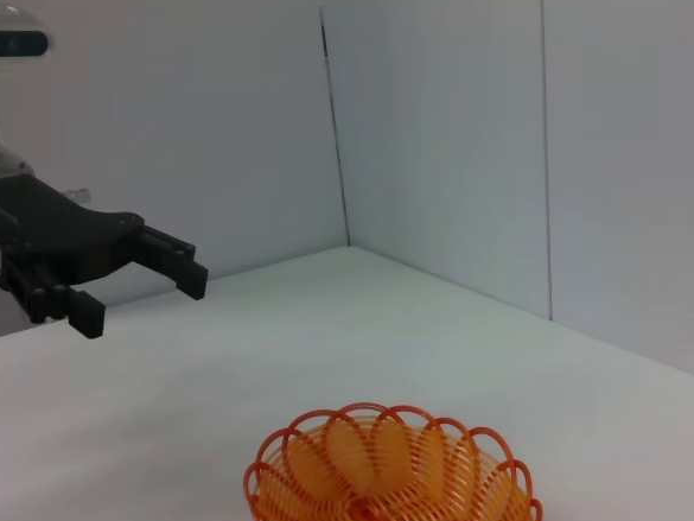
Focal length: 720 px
Question: What depth does the camera see the point at <420, 281> at?
Answer: Somewhere near 80.6 centimetres.

Question: Can you tell me whether the point at <75, 134> or the basket seen at <390, 481> is closer to the camera?
Answer: The basket seen at <390, 481> is the nearer one.

Question: What's the depth to the point at <379, 499>?
Answer: Its depth is about 41.3 centimetres.

Question: is the point at <57, 476> behind the point at <71, 35> depth-wise
(Y/N)
Answer: N

Question: How far off is the point at <326, 413> from whoever took this picture?
Answer: The camera is 45.3 centimetres from the point at <326, 413>.

Question: How far away from the viewer does the point at <102, 351> sit?
Answer: Estimated at 72.7 centimetres.

